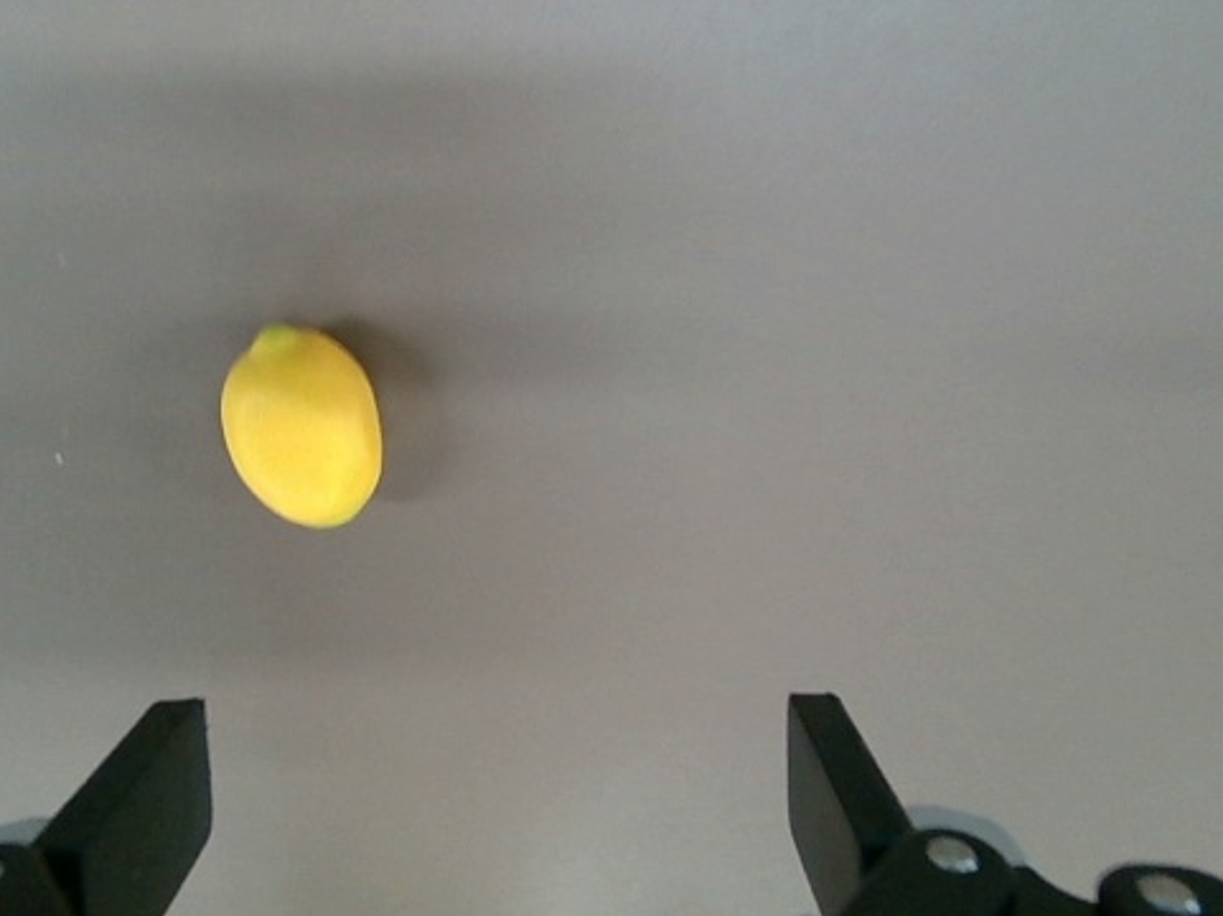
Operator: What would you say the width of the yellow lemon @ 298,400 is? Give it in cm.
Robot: 6.4 cm
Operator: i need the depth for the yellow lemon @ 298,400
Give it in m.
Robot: 0.403 m
